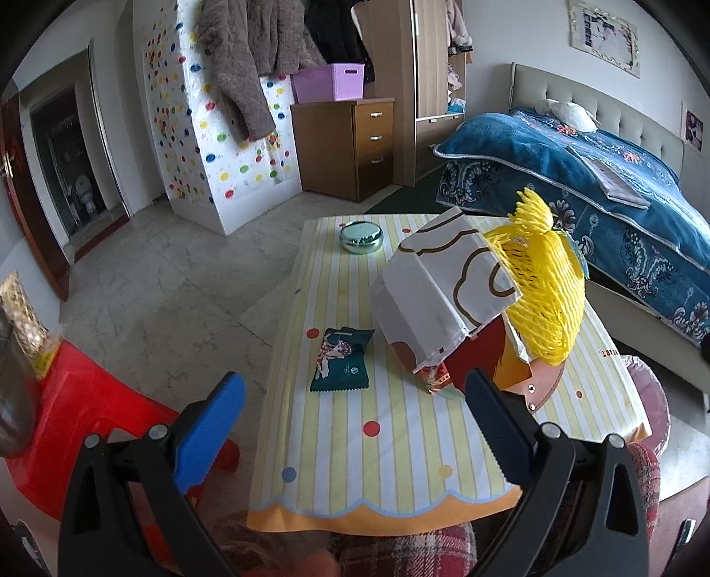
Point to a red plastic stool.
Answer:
(89, 409)

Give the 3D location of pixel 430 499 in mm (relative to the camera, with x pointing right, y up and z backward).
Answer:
(62, -161, -172)

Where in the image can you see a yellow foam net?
(544, 289)

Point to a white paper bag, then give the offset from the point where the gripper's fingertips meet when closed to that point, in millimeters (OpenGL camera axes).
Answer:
(435, 293), offset (70, 40, -99)

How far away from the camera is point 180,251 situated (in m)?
1.301

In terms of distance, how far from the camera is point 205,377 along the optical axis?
2.468ft

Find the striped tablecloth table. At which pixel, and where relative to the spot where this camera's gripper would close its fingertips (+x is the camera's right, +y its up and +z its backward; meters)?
(377, 466), offset (0.020, -0.105, -0.067)

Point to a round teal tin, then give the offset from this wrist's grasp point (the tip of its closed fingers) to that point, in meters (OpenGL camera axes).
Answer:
(360, 237), offset (0.011, 0.130, -0.278)

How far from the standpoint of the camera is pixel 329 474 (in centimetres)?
19.5

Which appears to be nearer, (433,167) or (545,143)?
(545,143)

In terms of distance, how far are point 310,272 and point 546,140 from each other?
2.100 ft

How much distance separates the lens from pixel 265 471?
20.3 centimetres

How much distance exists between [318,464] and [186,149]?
1.493 m

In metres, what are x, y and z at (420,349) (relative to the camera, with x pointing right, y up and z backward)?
(0.058, -0.044, -0.232)

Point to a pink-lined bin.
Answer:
[652, 400]

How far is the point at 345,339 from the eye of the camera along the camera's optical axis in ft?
0.896

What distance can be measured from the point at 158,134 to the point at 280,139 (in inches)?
32.33

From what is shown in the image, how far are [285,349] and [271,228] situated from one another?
120.1cm

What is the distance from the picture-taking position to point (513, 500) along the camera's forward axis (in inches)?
6.24

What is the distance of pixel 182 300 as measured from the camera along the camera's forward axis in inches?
39.93

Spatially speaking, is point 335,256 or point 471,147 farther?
point 471,147

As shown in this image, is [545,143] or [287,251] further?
[287,251]

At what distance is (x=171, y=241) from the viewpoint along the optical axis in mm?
1417
